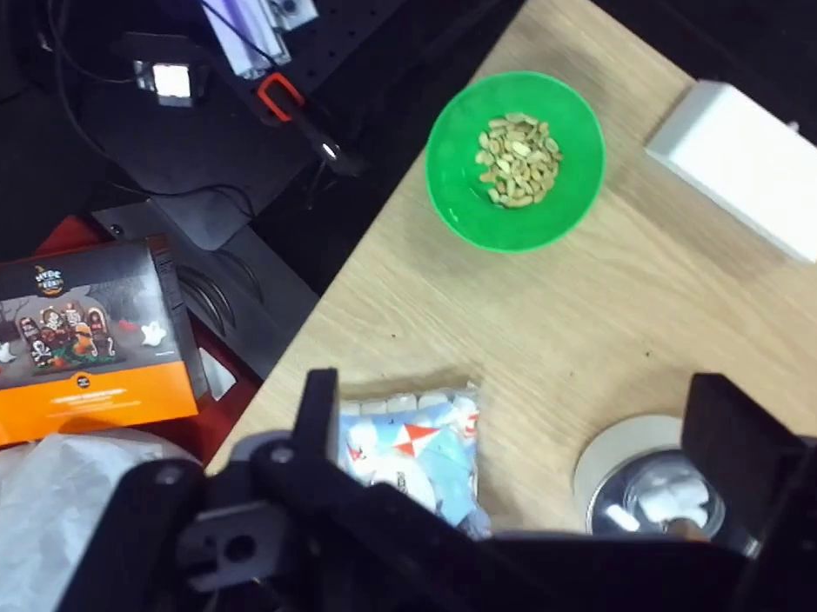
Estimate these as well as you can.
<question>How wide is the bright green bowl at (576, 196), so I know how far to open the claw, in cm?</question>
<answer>approximately 15.7 cm</answer>
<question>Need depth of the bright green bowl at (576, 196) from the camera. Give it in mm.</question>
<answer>approximately 586 mm</answer>
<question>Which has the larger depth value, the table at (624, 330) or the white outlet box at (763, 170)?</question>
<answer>the table</answer>
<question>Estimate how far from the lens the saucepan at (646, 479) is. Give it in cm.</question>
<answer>approximately 64.5 cm</answer>
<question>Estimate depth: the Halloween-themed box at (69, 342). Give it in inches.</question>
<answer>approximately 34.1 in</answer>
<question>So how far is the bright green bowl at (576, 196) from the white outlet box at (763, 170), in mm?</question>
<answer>approximately 160 mm</answer>
